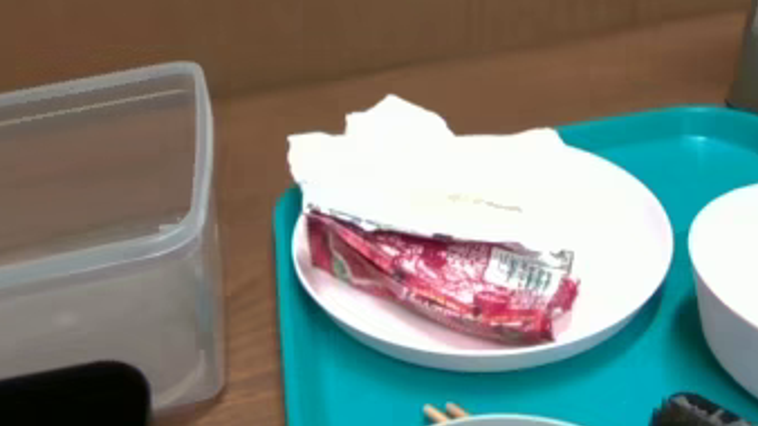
Operator: After flipping this image so left swaps with right, is the plate at [604, 220] on the left or right?
(A) left
(B) right
Robot: A
Operator: Is the pixel column number of the red wrapper higher than that of the image's centre column?
(A) yes
(B) no
Robot: A
Operator: Would a small leftward shift of the gripper, as seen by the wrist camera, take it toward or away from the red wrapper?
(A) away from
(B) toward
Robot: A
